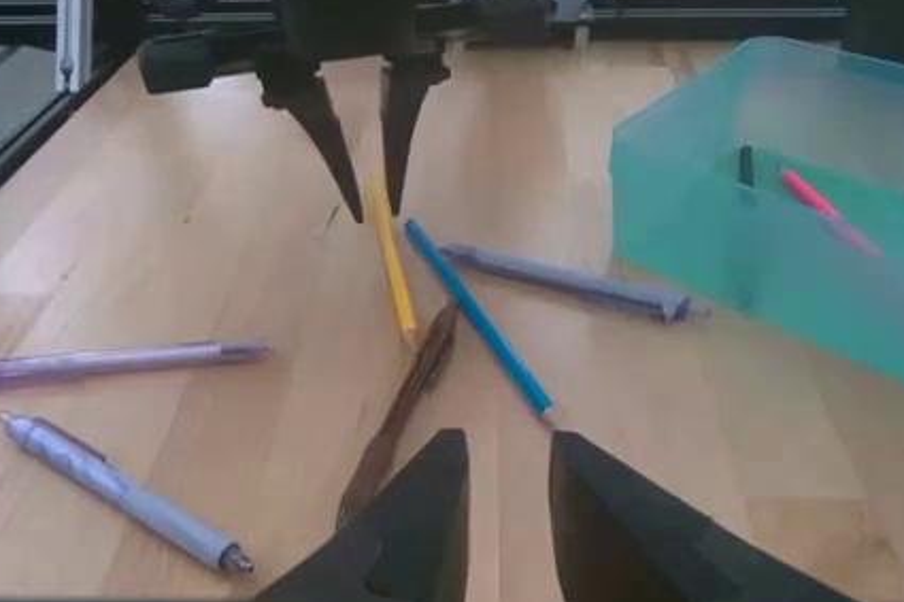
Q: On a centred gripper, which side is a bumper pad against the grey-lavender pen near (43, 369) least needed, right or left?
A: right
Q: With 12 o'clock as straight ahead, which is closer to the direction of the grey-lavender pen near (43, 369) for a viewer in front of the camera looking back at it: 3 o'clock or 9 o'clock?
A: 3 o'clock
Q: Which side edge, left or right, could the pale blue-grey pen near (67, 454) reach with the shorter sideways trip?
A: left
